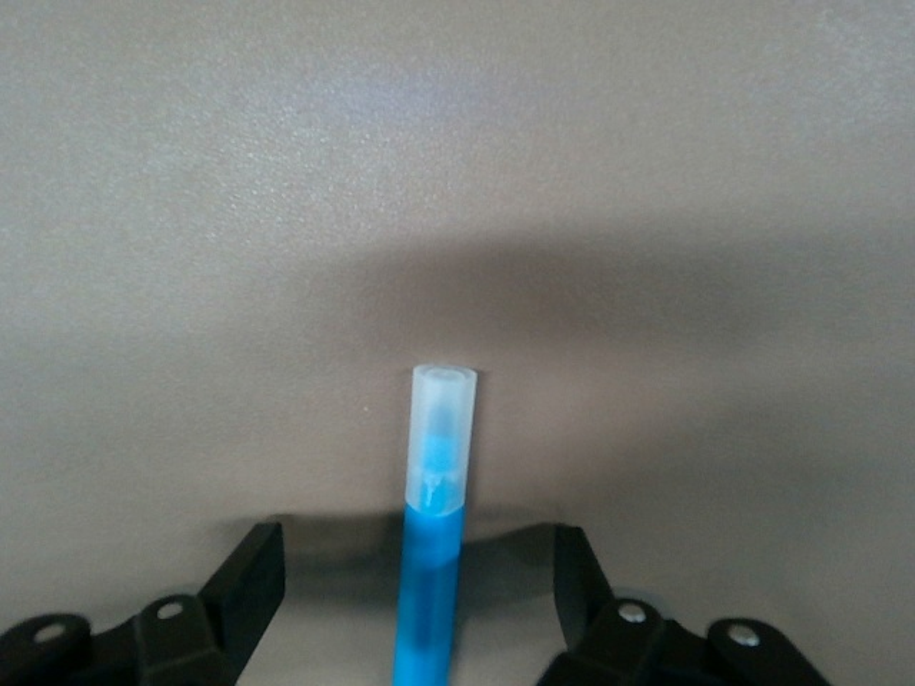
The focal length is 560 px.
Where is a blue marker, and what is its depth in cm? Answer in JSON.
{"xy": [432, 559], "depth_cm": 14.2}
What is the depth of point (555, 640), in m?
0.158
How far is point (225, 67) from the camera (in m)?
0.129
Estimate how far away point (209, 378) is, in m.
0.145
